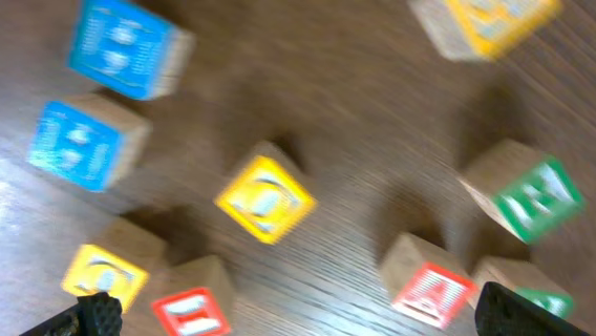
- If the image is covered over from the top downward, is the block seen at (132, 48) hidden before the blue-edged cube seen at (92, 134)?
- yes
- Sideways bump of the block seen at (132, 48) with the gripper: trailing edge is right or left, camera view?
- right
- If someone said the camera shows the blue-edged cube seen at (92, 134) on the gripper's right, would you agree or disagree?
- disagree
